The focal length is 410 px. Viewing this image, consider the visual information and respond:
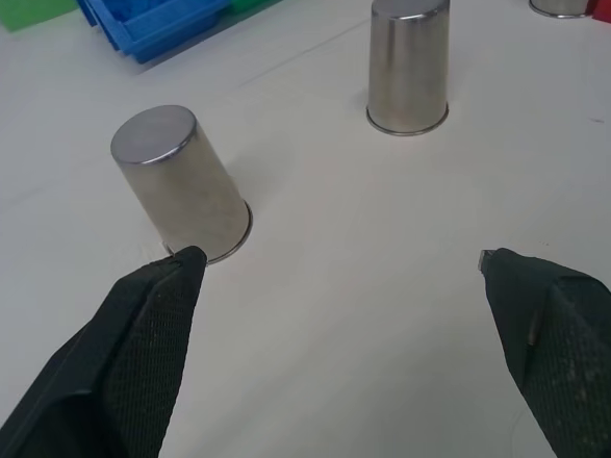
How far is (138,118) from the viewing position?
216 millimetres

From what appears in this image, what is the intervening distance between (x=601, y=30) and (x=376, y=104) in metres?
0.196

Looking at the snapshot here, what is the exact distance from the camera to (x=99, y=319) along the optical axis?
0.067 m

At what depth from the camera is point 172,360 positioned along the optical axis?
0.079 meters

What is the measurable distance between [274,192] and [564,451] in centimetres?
22.5

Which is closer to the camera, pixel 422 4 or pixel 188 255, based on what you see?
pixel 188 255

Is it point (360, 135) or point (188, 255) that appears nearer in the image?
point (188, 255)

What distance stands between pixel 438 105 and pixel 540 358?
0.767ft

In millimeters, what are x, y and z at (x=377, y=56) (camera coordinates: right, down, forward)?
(46, -110, 259)

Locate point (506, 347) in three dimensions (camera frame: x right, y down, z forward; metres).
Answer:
(0.043, 0.025, 0.087)

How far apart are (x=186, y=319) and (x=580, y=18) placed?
39.6cm

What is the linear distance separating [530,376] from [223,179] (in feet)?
0.621

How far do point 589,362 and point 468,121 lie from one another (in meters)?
0.248

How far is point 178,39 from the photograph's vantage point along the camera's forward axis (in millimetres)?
419

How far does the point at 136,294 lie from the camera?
0.072 m

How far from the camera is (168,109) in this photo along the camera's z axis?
0.708ft

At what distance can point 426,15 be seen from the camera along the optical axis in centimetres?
22.8

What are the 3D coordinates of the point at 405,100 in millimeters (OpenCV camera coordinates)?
(65, -84, 266)

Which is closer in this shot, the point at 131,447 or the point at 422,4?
the point at 131,447

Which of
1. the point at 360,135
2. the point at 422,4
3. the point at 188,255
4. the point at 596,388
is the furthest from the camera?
the point at 360,135

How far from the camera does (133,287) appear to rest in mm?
74

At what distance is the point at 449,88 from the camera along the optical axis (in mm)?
305

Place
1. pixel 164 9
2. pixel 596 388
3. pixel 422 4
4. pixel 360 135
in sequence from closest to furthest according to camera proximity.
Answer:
pixel 596 388 < pixel 422 4 < pixel 360 135 < pixel 164 9
